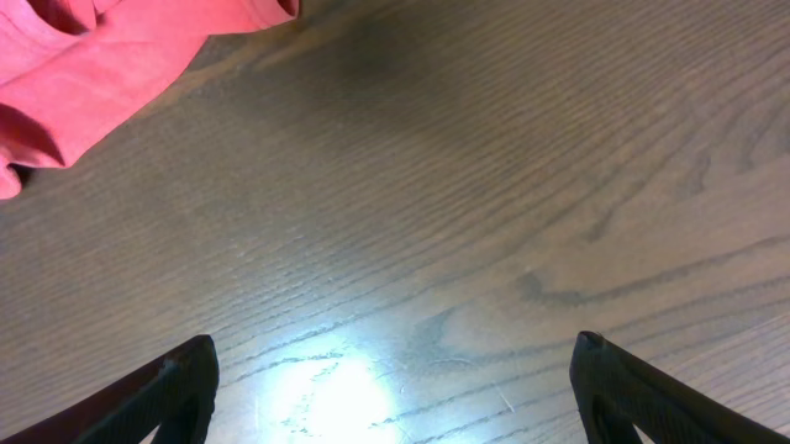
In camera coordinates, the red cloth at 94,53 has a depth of 23.1 cm.
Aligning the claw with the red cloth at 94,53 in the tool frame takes 17.4 cm left and 6.4 cm up.
